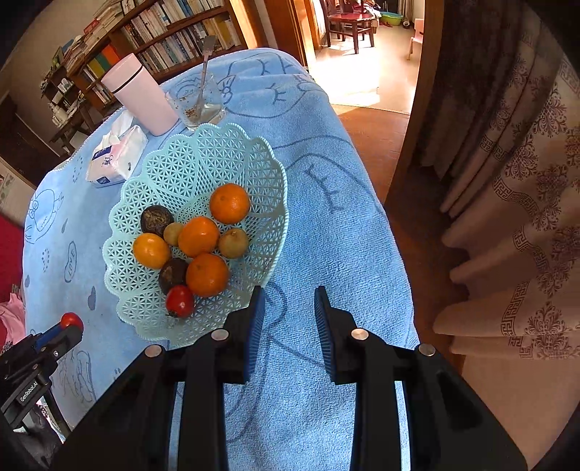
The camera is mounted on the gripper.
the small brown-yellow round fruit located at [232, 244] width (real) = 2.8 cm
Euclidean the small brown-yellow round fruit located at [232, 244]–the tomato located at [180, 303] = 6.9 cm
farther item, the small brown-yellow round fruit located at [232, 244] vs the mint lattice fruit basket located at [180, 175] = the mint lattice fruit basket
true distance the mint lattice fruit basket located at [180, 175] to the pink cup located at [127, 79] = 18.6 cm
